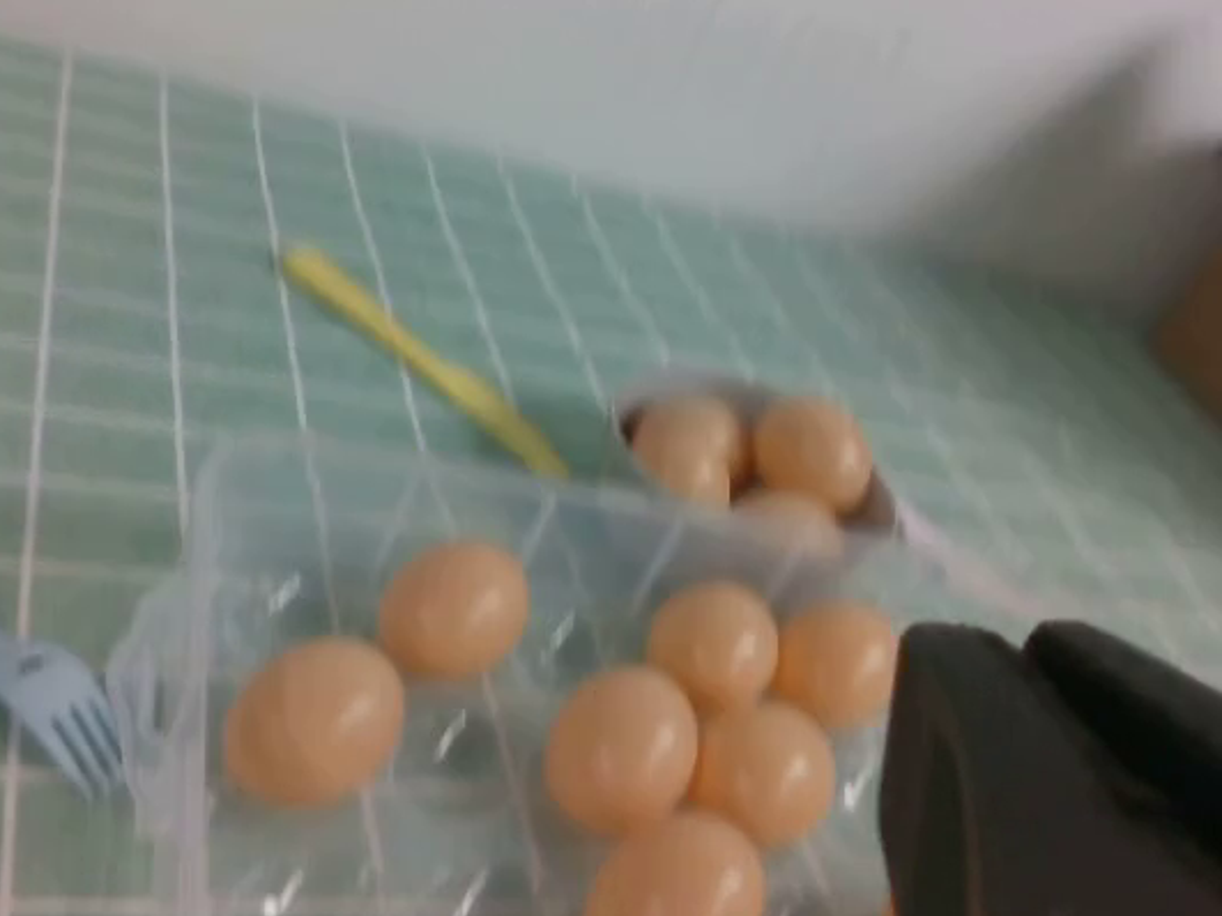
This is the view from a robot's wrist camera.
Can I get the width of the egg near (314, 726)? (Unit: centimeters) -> 4.5cm
